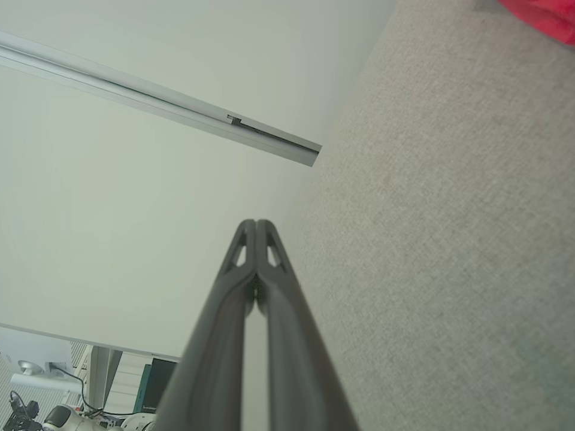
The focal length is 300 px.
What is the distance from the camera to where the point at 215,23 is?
0.58m

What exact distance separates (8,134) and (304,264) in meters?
0.81

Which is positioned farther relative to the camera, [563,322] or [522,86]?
[522,86]

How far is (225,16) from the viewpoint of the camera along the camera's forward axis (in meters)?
0.57

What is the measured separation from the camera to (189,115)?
2.231ft

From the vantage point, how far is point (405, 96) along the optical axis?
0.884ft

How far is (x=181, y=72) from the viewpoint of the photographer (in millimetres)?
624

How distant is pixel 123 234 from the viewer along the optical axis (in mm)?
851

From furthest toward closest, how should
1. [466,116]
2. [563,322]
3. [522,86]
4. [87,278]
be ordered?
[87,278], [466,116], [522,86], [563,322]

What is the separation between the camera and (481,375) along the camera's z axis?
154mm

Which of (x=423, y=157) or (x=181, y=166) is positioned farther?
(x=181, y=166)

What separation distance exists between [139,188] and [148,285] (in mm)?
385

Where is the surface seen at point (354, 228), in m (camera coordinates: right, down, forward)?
(0.062, 0.012, 0.285)

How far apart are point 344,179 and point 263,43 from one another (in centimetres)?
44.1

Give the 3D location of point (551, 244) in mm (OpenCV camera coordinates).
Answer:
(120, 13, 140)

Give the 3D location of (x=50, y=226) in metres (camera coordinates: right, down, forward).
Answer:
(-0.711, 0.033, 0.808)

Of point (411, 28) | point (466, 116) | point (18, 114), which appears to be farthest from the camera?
point (18, 114)

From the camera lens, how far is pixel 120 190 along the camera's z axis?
0.77 meters

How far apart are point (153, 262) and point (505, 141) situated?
95.7 centimetres

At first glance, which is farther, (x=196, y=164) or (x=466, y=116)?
(x=196, y=164)

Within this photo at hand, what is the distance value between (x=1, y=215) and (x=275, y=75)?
882 millimetres

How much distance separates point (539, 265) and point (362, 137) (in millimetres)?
212

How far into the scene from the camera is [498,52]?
0.19 m
